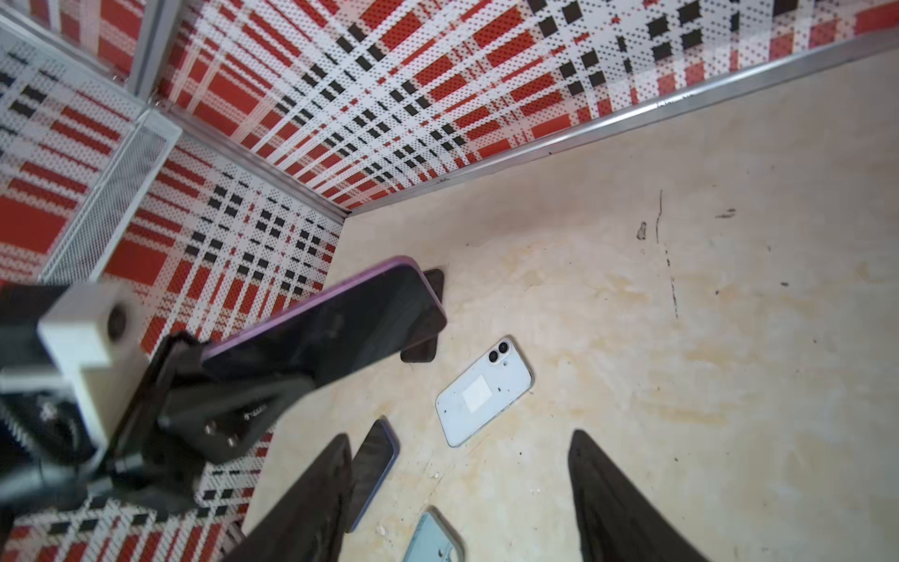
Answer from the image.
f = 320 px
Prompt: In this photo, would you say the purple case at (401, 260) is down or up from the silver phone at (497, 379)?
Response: Up.

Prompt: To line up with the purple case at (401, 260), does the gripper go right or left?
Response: Left.

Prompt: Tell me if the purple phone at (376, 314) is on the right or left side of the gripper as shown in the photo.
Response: Left.

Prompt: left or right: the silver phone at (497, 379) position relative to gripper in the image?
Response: Right.

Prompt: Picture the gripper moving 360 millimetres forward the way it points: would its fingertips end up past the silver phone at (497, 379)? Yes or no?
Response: Yes.

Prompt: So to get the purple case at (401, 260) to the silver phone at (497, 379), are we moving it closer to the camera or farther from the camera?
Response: Farther.

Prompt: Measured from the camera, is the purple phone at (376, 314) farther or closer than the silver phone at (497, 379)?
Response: Closer.

